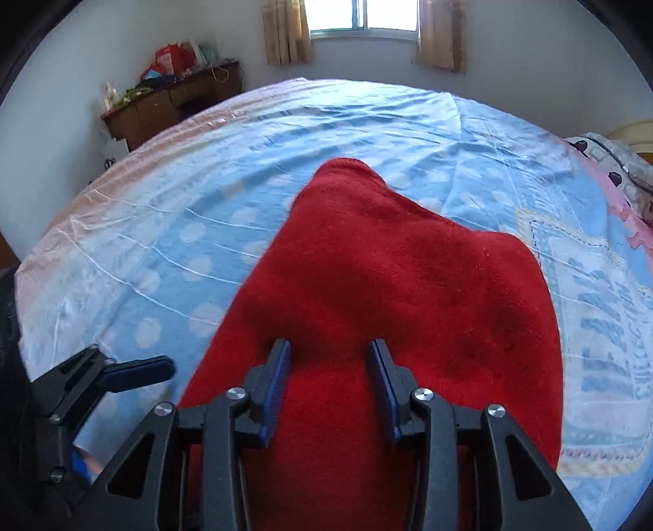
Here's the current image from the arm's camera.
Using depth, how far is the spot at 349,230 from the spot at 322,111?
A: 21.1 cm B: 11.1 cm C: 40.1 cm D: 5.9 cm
C
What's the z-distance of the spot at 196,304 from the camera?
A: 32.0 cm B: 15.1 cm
B
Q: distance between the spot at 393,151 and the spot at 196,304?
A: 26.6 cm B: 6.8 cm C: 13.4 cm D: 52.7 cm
A
